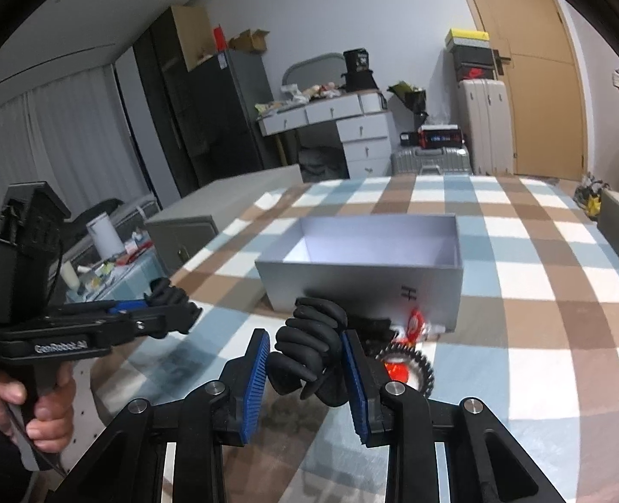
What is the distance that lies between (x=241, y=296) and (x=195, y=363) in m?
0.11

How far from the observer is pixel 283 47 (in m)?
1.83

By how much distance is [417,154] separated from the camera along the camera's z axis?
4.334ft

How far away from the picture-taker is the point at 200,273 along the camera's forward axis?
1.316ft

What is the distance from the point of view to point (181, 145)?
235.8 centimetres

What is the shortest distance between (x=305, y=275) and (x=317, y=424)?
0.400ft

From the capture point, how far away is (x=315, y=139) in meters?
2.19

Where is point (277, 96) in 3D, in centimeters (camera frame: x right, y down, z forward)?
(-28.3, -142.4, 212.8)

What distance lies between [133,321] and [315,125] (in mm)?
2284

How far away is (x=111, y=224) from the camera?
3.351 ft

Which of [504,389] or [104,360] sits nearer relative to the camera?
[504,389]

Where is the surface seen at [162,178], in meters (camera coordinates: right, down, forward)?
(-1.721, -0.890, 2.704)

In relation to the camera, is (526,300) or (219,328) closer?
(526,300)

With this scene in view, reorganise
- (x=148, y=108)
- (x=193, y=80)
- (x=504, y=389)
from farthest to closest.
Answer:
(x=148, y=108), (x=193, y=80), (x=504, y=389)

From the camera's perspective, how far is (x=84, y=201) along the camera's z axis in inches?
84.01

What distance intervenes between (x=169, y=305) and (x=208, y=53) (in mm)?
2656

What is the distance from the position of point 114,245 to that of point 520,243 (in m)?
1.42

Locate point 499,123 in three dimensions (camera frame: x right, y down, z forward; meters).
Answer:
(1.123, -0.780, 1.136)

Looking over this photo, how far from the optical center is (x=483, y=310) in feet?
0.65

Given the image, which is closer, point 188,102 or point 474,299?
point 474,299

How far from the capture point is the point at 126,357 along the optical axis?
0.25 metres

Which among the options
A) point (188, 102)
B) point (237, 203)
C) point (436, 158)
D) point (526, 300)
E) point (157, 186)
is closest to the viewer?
point (526, 300)

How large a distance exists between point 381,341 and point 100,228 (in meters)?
1.31
